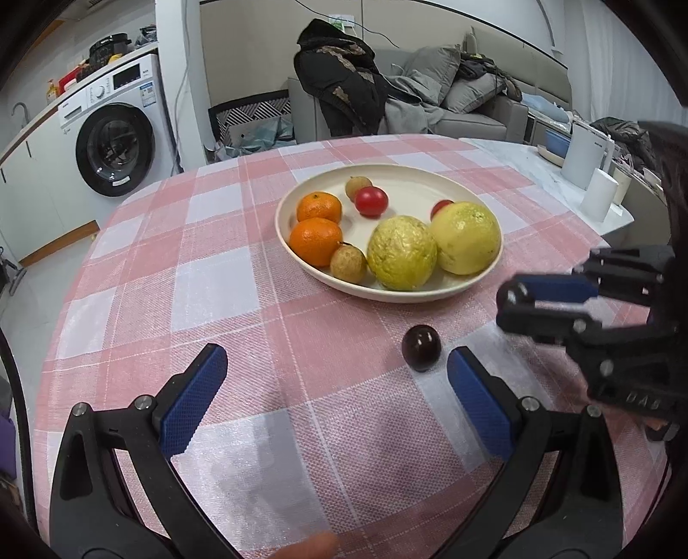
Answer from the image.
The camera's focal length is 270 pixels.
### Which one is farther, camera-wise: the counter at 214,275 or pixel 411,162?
pixel 411,162

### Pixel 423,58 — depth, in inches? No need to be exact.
46 inches

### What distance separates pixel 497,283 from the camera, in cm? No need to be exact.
18 centimetres

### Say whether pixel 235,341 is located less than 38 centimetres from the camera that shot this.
yes

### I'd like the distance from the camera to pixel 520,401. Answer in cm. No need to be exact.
6 centimetres

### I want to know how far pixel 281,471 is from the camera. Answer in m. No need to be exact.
0.10 metres

